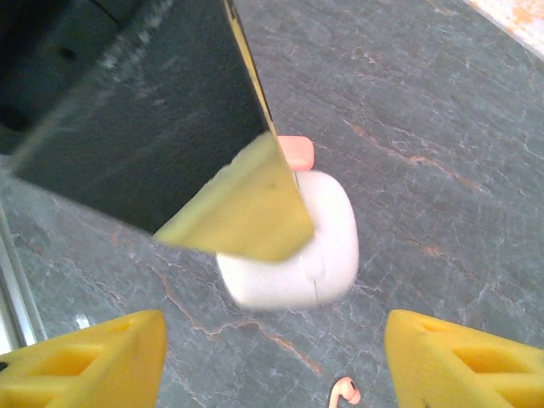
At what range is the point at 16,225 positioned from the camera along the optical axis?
34.4cm

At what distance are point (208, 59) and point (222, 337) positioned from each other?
289 millimetres

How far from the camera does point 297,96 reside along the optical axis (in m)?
0.430

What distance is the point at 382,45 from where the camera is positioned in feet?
1.565

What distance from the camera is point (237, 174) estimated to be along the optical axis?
7.1 cm

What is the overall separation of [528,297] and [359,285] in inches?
6.71

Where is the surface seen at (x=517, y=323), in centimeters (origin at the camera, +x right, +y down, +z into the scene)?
(23.4, 11.8, 31.8)

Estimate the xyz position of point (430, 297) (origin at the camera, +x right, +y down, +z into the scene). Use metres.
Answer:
(0.153, 0.095, 0.326)

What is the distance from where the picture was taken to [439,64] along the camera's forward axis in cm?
46.5

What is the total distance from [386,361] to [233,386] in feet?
0.457

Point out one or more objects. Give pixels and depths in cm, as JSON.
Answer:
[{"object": "coral-pink earbud", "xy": [344, 393], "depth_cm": 28.0}]

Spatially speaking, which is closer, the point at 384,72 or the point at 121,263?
the point at 121,263

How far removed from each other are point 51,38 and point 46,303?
0.332 metres

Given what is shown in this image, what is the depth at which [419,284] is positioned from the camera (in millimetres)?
331

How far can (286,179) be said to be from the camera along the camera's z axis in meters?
0.076

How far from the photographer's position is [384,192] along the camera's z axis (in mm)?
374

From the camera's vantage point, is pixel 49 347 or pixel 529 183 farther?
pixel 529 183
